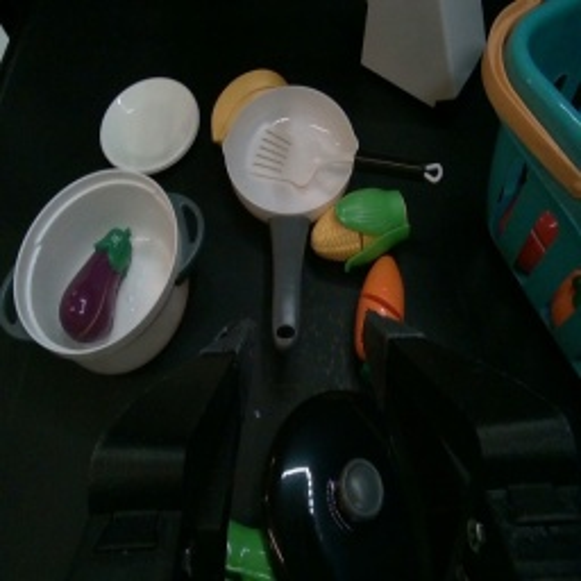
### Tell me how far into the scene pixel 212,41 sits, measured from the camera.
44.1 cm.

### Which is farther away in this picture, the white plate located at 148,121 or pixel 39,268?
The white plate located at 148,121.

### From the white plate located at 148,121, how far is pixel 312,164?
18.5 cm.

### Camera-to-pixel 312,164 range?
33.2 cm.

